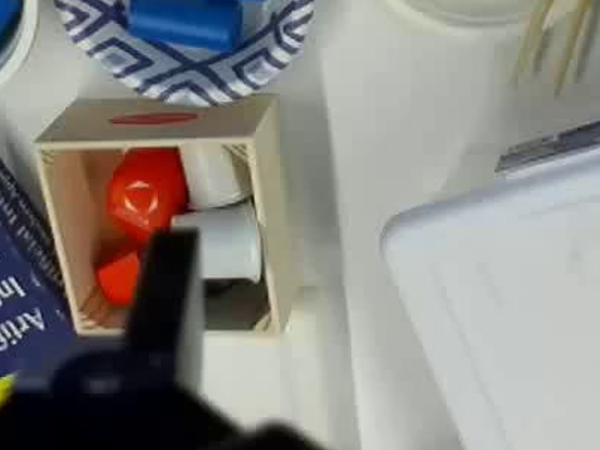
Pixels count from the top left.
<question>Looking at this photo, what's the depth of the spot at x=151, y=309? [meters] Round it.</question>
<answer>about 0.13 meters</answer>
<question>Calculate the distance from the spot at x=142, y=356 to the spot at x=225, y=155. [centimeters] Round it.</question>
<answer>about 51 centimeters</answer>
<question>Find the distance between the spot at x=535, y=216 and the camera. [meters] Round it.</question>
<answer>about 0.53 meters</answer>
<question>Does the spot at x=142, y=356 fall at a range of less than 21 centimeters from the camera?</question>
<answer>yes</answer>
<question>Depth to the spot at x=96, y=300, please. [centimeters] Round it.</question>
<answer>about 69 centimeters</answer>
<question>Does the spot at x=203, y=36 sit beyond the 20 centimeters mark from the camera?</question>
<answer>yes</answer>
